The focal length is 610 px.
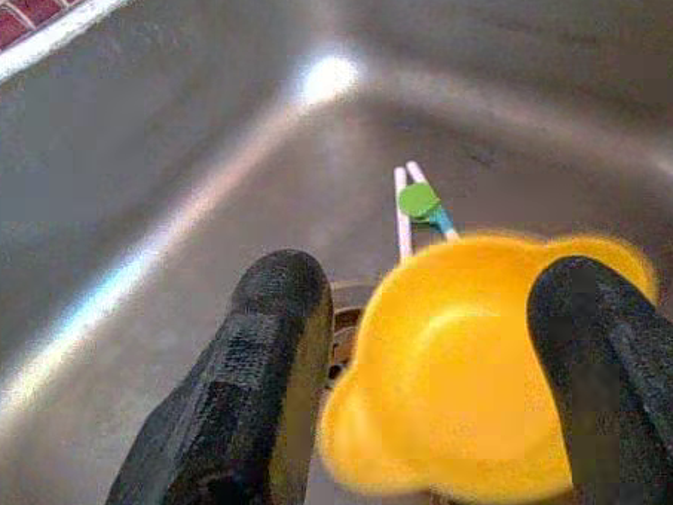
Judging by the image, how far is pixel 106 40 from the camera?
0.295 meters

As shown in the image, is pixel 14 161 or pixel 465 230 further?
pixel 465 230

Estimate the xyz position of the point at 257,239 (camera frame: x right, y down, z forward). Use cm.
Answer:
(-4.7, -0.8, 36.7)

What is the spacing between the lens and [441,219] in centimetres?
34.7

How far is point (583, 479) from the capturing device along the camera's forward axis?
0.084 m

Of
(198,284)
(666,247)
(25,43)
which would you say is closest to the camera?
(25,43)

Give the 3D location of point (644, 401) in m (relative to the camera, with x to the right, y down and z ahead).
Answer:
(0.034, 0.016, 0.063)

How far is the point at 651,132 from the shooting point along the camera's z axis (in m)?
0.322

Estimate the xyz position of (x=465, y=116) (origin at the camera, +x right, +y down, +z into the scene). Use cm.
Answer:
(8.4, -8.8, 38.3)

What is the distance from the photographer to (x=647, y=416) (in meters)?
0.062

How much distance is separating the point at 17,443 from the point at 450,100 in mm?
313

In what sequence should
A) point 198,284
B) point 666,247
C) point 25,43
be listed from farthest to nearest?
point 198,284
point 666,247
point 25,43

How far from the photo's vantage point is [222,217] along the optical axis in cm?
37.8

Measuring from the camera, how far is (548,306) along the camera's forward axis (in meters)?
0.096

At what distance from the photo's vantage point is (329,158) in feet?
1.286

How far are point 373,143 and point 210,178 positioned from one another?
0.106m

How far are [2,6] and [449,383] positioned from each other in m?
0.266

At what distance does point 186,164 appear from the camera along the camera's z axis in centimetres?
36.7

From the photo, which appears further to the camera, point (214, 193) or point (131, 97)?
point (214, 193)

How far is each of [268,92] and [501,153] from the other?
15.5cm

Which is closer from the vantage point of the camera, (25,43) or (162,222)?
(25,43)

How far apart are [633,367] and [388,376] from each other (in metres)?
0.182

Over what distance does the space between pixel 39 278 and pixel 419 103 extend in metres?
0.249
